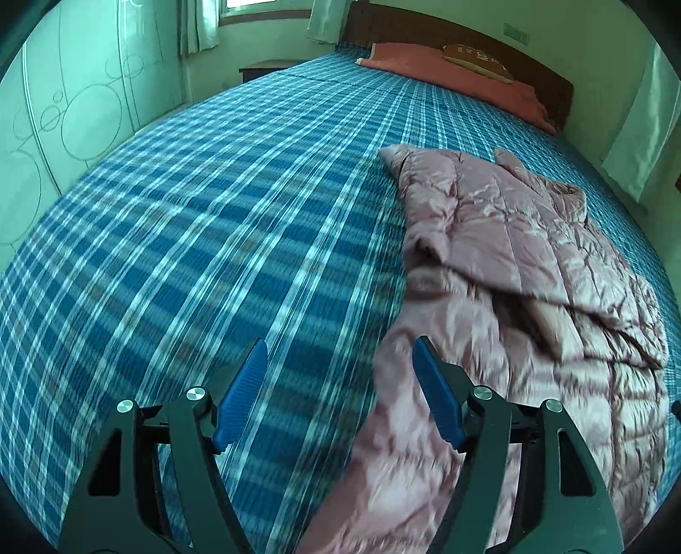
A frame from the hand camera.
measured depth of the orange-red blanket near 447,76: 89.0cm
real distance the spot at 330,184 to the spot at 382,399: 20.7cm
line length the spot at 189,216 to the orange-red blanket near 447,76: 129.4cm
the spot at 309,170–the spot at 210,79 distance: 227.2cm
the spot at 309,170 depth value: 26.8cm
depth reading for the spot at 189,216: 20.9cm
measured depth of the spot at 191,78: 150.5cm
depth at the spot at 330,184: 25.4cm
